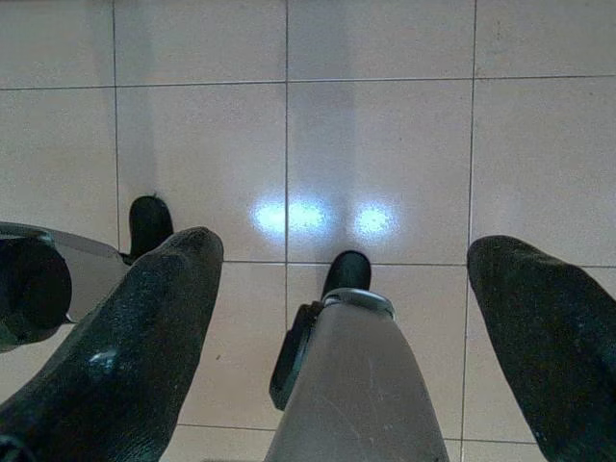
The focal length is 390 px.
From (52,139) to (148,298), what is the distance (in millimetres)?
723

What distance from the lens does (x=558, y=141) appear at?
2.000 feet

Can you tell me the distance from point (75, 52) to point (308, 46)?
38.1cm

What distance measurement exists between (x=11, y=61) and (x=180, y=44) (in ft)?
0.928

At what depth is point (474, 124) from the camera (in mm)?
609

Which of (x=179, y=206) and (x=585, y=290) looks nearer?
(x=585, y=290)

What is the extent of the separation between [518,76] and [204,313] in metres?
0.670

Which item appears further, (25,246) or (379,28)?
(379,28)

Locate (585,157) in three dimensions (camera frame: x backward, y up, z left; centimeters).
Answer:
(-61.0, 10.6, -43.6)

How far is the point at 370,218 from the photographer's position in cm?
62.9

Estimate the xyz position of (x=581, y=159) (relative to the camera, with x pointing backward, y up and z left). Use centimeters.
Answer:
(-61.0, 10.3, -43.1)

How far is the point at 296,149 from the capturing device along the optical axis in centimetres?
62.9

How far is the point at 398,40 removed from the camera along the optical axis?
1.982 feet

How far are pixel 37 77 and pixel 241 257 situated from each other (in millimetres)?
448

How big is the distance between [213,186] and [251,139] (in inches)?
3.94

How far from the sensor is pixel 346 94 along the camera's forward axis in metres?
0.617

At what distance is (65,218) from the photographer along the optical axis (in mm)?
658

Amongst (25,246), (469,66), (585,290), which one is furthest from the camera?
(469,66)

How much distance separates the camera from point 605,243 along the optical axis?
616 mm

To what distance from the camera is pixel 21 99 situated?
0.644 metres

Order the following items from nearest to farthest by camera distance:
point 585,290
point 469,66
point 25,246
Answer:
point 585,290
point 25,246
point 469,66

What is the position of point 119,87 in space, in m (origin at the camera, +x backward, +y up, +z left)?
(-0.636, 0.226, 0.310)

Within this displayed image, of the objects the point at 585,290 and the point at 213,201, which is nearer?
the point at 585,290
